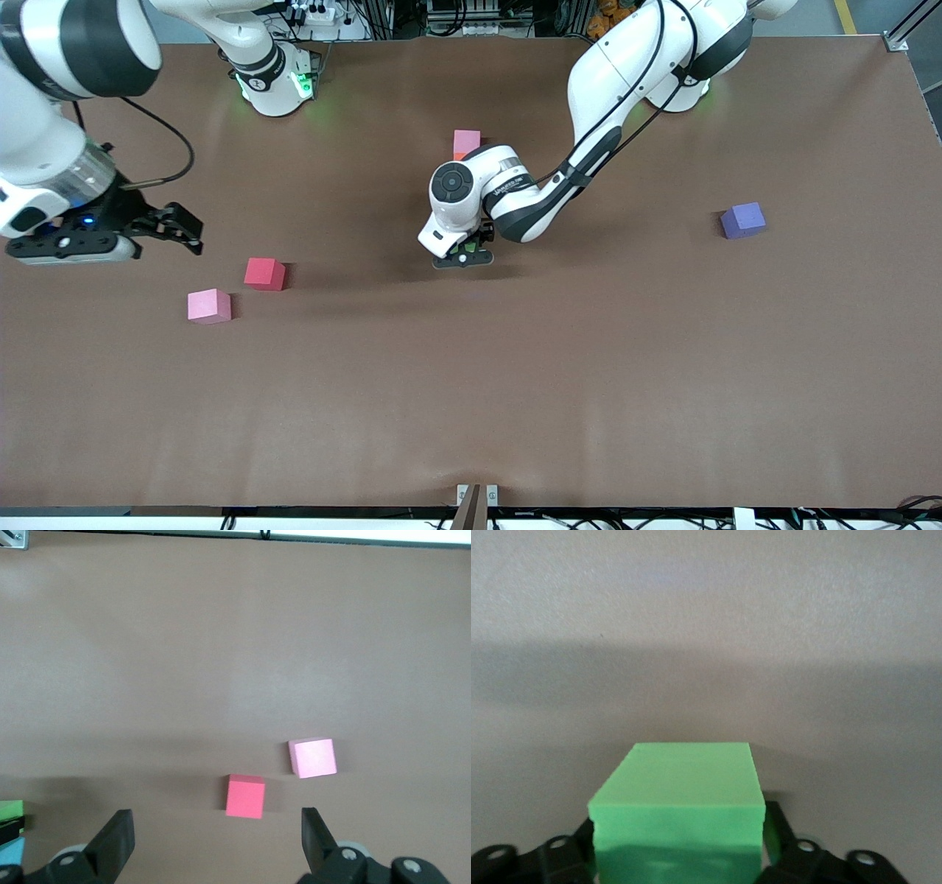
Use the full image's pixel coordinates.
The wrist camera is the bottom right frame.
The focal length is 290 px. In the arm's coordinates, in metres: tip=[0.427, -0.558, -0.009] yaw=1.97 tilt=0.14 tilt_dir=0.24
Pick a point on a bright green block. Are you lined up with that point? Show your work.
Bright green block: pixel (680, 777)
Where the gripper would land: (690, 818)
Offset right in the image ~ 0.001 m
Offset up in the image ~ 0.046 m
Image right, in the arm's axes = (cos(yaw), sin(yaw)) = (cos(1.97), sin(1.97)) = (-0.389, 0.921)
Image up, in the arm's axes = (-sin(yaw), cos(yaw)) = (-0.921, -0.389)
Move = offset right * image right + offset up * image up = 0.001 * (-0.389, 0.921) + 0.046 * (-0.921, -0.389) = (-0.043, -0.017) m
New position = tip + move = (0.427, -0.558) + (-0.043, -0.017) = (0.384, -0.575) m
Distance to move = sqrt((-0.043)**2 + (-0.017)**2) = 0.046 m
Lined up (within 0.02 m)? 0.046 >= 0.02, so no
